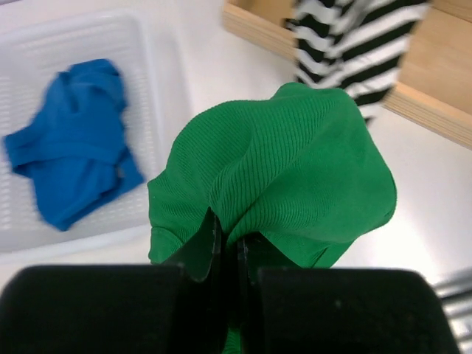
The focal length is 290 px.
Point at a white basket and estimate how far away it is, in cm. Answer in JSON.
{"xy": [115, 36], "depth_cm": 46.0}
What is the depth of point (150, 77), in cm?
41.0
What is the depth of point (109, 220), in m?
0.462
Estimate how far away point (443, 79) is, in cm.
49.1
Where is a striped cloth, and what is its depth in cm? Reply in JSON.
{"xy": [352, 40], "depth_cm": 34.4}
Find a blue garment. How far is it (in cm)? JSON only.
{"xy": [76, 158], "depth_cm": 43.5}
